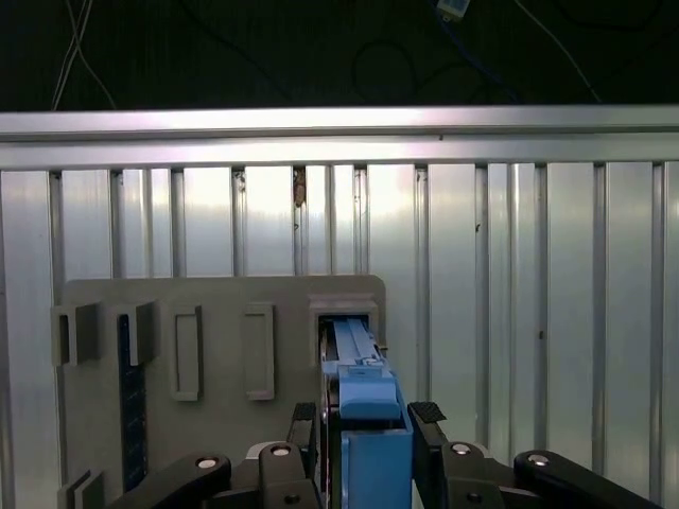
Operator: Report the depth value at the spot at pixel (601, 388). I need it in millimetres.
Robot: around 284 millimetres
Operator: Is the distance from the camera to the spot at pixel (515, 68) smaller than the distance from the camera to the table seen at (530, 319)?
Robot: no
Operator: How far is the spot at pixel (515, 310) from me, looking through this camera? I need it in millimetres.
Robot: around 282 millimetres
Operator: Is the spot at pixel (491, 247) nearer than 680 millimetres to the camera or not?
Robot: yes
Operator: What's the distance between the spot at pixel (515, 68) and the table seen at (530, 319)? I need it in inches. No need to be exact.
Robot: around 41 inches
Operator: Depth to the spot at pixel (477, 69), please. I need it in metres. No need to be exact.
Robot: around 1.10 metres
